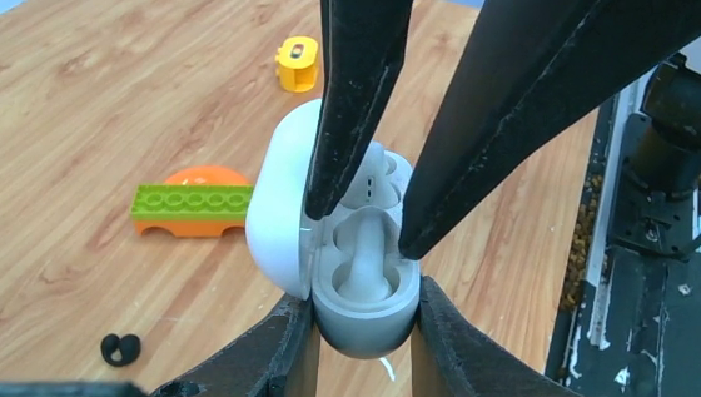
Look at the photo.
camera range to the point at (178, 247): 17.5 inches
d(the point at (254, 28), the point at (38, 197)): 13.1 inches
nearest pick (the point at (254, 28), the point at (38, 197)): the point at (38, 197)
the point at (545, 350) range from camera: 15.4 inches
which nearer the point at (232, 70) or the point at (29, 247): the point at (29, 247)
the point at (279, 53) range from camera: 23.4 inches
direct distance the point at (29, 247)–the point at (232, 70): 11.2 inches
